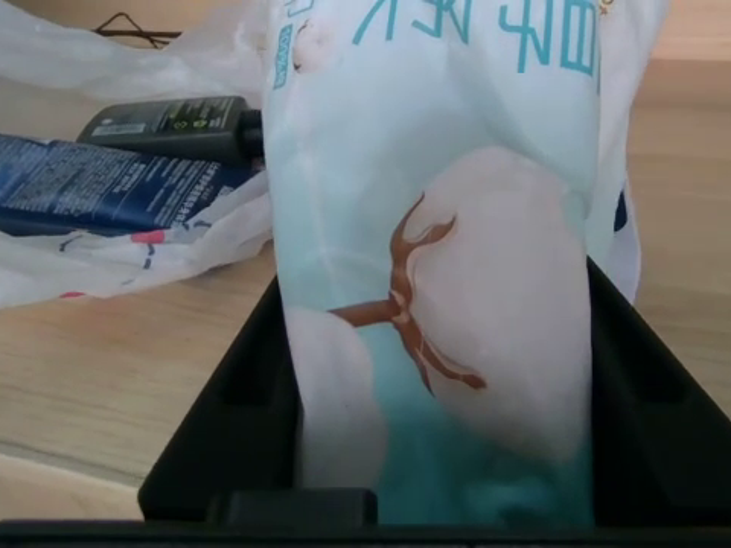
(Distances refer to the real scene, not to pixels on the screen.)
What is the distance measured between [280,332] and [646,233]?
0.832ft

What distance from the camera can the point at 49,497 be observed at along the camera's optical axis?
21.3cm

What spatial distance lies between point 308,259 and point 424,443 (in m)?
0.036

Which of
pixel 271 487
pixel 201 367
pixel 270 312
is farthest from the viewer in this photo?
pixel 201 367

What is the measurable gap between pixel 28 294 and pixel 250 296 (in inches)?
3.53

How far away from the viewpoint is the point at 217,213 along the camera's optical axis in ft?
0.793

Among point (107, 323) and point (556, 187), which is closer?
point (556, 187)

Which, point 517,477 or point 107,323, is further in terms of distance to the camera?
point 107,323

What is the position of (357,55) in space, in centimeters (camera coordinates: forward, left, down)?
(8.7, 0.1, -3.8)

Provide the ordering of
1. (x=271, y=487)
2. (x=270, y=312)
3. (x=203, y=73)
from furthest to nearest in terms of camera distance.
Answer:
(x=203, y=73) > (x=270, y=312) > (x=271, y=487)

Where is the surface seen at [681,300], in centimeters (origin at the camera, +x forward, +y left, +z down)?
(23.0, -15.4, 1.3)

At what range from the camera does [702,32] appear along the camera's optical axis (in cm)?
45.7

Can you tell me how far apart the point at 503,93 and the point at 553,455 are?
0.061 metres

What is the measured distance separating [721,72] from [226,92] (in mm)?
452

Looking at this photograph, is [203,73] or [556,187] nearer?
[556,187]

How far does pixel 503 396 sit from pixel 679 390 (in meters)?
0.029

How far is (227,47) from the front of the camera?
1.288 feet

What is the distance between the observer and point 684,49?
47.0cm

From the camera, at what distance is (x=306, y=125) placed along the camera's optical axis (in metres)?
0.089

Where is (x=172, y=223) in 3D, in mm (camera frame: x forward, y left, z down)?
(272, 101, -27)

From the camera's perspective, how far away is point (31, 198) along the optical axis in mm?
278

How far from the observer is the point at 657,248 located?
26.2 cm

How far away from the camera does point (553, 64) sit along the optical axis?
8.4cm
